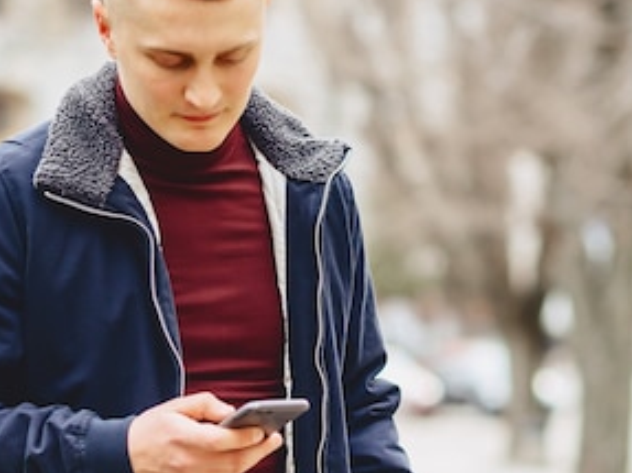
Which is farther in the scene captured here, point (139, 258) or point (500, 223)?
point (500, 223)

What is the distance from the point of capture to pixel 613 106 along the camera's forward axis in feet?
47.4

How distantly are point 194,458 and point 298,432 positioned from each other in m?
0.39

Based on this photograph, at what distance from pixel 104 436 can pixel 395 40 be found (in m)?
20.9

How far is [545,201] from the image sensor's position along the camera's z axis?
22.9 metres

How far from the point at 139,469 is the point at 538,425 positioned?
2337 centimetres

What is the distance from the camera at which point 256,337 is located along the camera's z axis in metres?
2.88

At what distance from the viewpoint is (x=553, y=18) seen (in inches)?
585

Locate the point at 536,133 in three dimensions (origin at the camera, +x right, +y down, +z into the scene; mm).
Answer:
(2164, -1016, 19719)

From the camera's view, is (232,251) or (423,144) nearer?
(232,251)

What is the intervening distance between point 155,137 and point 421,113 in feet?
68.9

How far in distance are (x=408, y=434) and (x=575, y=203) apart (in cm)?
1389

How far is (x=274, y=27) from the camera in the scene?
42274 millimetres

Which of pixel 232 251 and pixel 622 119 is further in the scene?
pixel 622 119

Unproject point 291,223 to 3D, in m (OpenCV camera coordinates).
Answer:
(-0.04, -0.02, 2.93)

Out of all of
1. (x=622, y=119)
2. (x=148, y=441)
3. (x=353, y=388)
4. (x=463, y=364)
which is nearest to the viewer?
(x=148, y=441)

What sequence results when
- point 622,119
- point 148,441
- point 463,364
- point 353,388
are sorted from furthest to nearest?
1. point 463,364
2. point 622,119
3. point 353,388
4. point 148,441

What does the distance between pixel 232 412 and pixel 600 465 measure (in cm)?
1874

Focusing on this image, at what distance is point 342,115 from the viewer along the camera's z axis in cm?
3099

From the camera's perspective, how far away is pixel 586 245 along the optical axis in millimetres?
21724

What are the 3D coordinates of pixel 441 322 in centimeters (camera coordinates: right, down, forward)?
(371, 254, 5905)

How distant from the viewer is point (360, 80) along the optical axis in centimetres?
2406

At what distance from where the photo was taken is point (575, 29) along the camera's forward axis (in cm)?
1527
